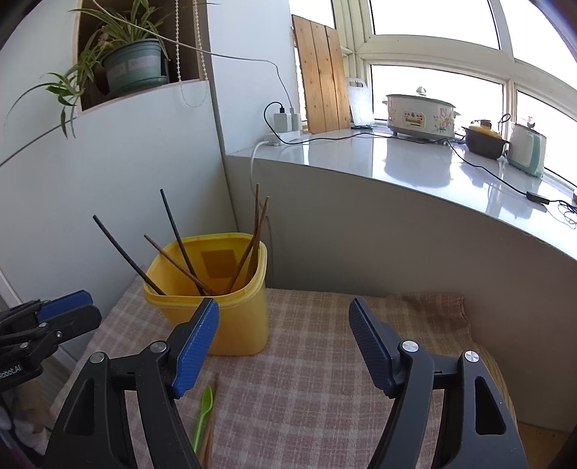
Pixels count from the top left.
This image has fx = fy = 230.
Question: How far into the scene is point (185,311), counting from the camera, in centimeters? No need to be exact. Reply in plain English.
Answer: 21 cm or so.

Question: Point (224,350) and point (281,172): which is further from the camera? Reply in plain English.
Answer: I think point (281,172).

Question: Give me the range from the camera to the checked cloth at pixel (326,365). [centimeters] No need to be exact. Reply in plain English.
Answer: 26 cm or so.

Question: Find the distance between point (135,327) and the camera. [centimeters] No need to be exact. Reply in plain English.
Answer: Around 32 cm.

